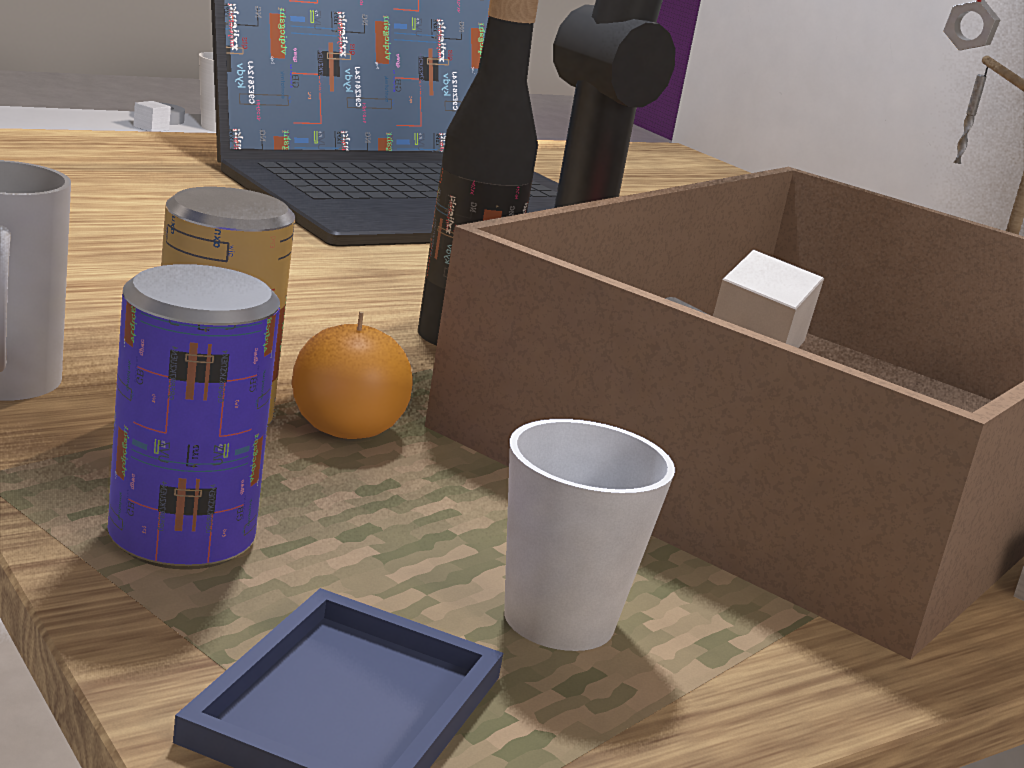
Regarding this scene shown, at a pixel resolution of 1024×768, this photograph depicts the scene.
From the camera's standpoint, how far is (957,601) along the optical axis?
68.2cm

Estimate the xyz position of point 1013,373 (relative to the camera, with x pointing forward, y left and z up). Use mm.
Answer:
(988, -353, 7)

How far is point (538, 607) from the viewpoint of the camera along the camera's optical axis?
1.969 ft

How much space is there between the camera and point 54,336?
0.76 metres

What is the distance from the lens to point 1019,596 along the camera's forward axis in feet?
2.37

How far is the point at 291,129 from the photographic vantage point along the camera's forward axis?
1283mm

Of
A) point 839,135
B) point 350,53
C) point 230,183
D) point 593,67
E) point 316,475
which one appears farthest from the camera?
point 839,135

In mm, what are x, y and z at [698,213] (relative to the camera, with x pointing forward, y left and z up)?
(961, -128, 117)

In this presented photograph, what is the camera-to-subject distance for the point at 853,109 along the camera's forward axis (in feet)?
4.92

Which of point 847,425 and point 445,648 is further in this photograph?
point 847,425

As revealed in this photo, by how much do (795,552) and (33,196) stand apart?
16.53 inches

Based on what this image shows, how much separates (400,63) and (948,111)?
546 millimetres

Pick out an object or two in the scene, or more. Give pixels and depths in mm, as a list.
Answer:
- tray (340, 692): 547 mm
- nut (955, 22): 1013 mm

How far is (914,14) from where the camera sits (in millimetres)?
1424

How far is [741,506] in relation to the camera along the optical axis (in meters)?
0.69

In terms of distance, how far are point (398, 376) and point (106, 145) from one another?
642mm

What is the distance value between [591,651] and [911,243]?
1.722 ft

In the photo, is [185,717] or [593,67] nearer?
[185,717]
